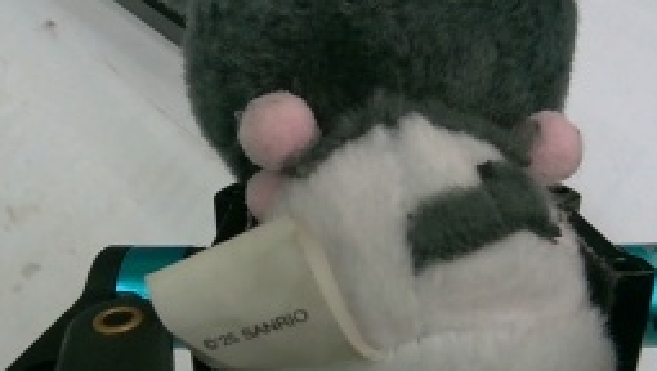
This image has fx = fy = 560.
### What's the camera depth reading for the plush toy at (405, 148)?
~6.5cm

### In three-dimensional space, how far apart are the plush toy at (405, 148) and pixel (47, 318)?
~24.3cm

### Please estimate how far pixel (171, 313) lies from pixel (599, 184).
~23.9cm

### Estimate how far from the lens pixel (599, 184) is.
~26.0cm

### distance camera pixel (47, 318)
~25.5cm

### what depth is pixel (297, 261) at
~6.4cm

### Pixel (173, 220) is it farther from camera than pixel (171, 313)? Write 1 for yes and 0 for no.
1

